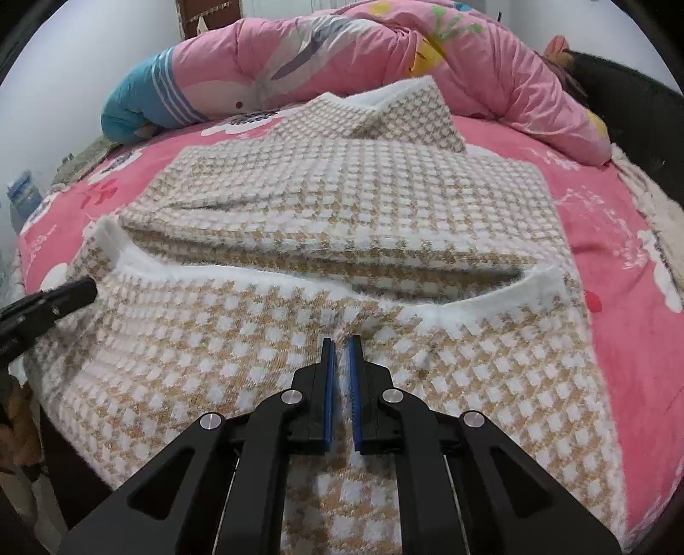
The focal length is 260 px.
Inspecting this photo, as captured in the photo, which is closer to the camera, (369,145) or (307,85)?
(369,145)

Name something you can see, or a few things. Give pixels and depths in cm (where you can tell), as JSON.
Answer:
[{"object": "sweater", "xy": [325, 239], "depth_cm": 13.5}, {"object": "bed", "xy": [607, 239]}]

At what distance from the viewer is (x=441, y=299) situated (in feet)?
0.409

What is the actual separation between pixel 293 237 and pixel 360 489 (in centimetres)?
12.6

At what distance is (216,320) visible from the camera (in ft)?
0.393

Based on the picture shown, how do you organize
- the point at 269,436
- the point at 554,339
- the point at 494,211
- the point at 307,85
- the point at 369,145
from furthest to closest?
1. the point at 307,85
2. the point at 369,145
3. the point at 494,211
4. the point at 554,339
5. the point at 269,436

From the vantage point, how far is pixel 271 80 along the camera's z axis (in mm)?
469

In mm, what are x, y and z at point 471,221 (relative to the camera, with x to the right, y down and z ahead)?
(81, -37, 146)

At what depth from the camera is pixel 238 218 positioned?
16.2 centimetres

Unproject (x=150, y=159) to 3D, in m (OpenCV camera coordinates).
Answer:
(-0.407, -0.262, 0.407)

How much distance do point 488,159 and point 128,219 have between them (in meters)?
0.331

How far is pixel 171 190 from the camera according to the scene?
0.204 meters

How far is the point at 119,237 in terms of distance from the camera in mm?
168

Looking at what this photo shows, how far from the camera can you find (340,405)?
9.8 centimetres

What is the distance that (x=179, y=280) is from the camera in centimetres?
14.1

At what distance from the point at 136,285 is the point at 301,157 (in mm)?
162

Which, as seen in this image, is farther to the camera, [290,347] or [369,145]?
[369,145]

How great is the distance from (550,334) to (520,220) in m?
0.083
